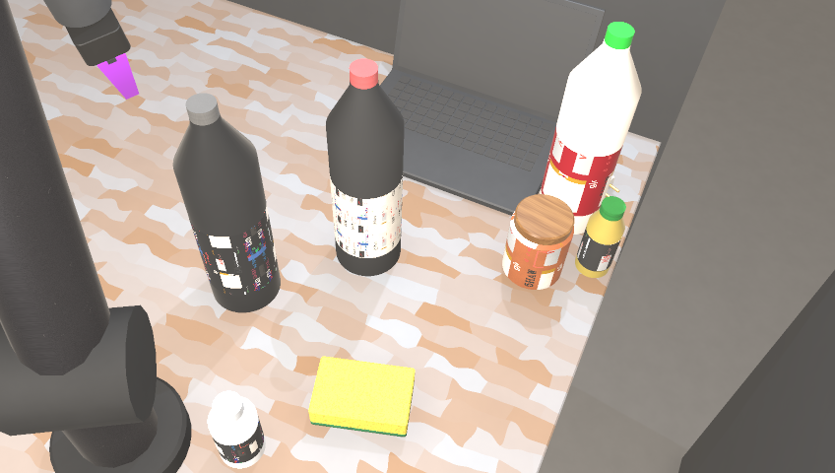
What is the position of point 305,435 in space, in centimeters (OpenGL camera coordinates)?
(-12.7, -22.6, -84.6)

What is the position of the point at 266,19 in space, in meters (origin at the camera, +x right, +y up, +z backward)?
(-0.270, 0.389, -1.328)

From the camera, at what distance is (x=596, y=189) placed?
3.195ft

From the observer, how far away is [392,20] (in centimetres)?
130.9

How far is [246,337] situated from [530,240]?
14.59 inches

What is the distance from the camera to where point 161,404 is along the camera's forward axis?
82.5cm

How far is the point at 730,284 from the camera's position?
2.169 metres

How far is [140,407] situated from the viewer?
2.249 ft

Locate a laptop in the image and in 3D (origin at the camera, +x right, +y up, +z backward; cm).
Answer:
(485, 91), at (11.0, 23.3, -118.8)

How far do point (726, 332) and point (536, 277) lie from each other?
4.380ft

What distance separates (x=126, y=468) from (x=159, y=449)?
0.118 feet

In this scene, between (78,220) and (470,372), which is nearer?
(78,220)

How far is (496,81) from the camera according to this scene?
1.172 metres

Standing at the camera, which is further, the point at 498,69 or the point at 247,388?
the point at 498,69

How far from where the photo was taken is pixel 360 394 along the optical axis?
2.766 feet

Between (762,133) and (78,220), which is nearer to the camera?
(78,220)

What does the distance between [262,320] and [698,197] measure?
182.6 cm

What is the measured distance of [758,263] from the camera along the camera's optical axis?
222.1cm
